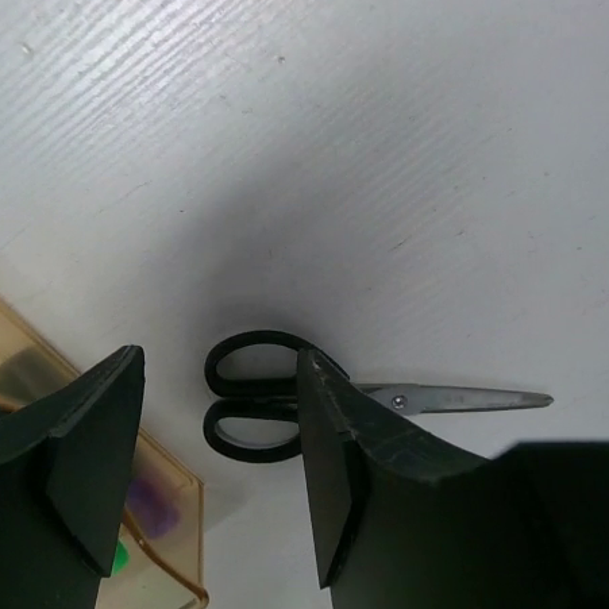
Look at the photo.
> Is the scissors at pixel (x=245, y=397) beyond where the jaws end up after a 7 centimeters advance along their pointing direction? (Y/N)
N
